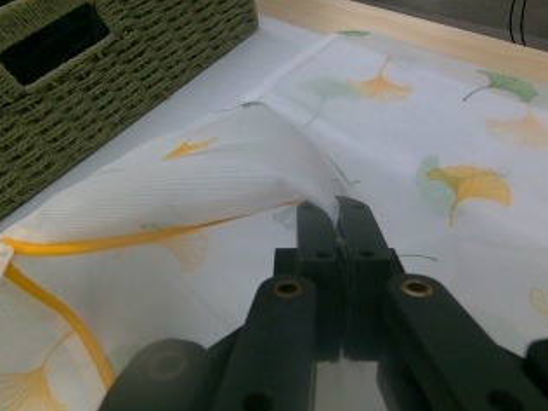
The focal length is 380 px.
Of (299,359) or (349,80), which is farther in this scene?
(349,80)

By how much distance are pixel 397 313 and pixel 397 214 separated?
18.8 cm

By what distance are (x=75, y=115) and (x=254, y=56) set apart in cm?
17.5

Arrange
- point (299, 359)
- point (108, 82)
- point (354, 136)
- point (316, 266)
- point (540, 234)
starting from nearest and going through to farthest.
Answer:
point (299, 359), point (316, 266), point (540, 234), point (354, 136), point (108, 82)

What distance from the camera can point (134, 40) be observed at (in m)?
0.326

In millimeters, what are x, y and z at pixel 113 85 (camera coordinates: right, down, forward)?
(-136, -102, 330)

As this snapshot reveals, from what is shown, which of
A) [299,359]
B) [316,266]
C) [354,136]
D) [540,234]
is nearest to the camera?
[299,359]

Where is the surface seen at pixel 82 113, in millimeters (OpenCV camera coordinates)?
(-159, -76, 322)

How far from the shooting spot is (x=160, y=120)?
1.154 feet

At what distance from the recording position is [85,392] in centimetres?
22.0

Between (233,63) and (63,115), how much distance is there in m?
0.163

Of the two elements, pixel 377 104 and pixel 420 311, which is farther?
pixel 377 104

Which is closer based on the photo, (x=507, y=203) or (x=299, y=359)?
(x=299, y=359)

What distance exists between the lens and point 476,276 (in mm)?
211

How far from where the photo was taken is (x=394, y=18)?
0.375 meters

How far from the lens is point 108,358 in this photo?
0.752 ft

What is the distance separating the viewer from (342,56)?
351 mm

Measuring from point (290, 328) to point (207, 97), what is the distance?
325 mm

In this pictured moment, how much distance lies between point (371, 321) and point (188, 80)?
13.70 inches

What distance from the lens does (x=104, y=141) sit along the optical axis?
1.131ft

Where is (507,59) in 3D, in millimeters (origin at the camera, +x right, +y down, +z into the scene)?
(201, -125, 310)

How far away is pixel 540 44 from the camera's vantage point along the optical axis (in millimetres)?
1356

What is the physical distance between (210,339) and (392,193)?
0.150 m
